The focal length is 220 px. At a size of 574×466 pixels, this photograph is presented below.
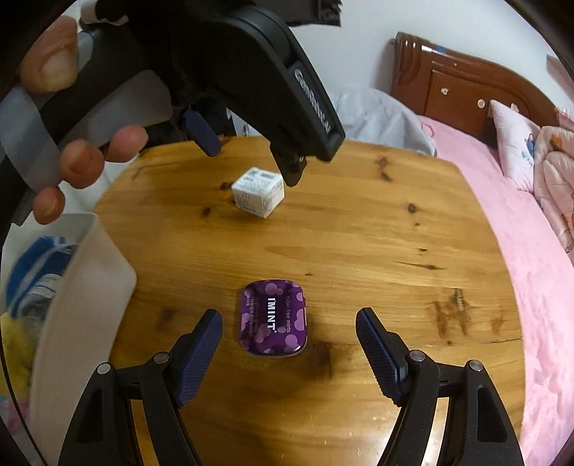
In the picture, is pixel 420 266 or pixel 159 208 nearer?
pixel 420 266

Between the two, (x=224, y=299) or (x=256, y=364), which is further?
(x=224, y=299)

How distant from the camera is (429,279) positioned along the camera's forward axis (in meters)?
0.17

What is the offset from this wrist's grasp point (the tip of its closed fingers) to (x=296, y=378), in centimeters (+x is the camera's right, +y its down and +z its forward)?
(0.2, 5.5, 0.9)

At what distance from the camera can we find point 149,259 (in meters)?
0.20

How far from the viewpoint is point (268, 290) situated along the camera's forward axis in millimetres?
162

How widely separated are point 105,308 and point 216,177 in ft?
0.70

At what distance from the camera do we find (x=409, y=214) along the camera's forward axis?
0.22 m

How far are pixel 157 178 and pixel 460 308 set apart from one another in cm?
43.8

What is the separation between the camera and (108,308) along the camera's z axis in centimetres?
14.1

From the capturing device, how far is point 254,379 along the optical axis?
5.48 inches

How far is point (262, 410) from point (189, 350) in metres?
0.09

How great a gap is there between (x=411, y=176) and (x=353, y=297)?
0.690 ft

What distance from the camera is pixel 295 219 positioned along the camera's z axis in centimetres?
22.4

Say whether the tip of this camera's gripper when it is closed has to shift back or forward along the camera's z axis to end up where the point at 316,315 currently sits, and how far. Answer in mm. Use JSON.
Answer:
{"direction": "forward", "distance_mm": 36}

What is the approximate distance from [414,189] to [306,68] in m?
0.24

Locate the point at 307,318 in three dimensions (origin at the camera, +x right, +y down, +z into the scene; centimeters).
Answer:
(1.3, 5.2, 16.4)

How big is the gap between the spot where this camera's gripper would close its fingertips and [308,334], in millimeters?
40

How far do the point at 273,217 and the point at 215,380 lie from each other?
16.5 centimetres

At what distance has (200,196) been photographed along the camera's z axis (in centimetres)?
25.8

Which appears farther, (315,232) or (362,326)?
(315,232)

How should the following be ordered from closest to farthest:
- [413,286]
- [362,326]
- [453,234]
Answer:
[362,326] < [413,286] < [453,234]

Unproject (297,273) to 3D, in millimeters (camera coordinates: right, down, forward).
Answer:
(5, 19, 187)

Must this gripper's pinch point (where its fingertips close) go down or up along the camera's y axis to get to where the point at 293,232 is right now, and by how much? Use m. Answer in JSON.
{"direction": "up", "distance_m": 0.054}

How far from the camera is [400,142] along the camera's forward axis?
0.51m

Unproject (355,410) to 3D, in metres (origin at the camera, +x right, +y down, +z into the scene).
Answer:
(0.045, 0.112, 0.120)

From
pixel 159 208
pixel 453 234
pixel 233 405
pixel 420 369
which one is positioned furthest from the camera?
pixel 159 208
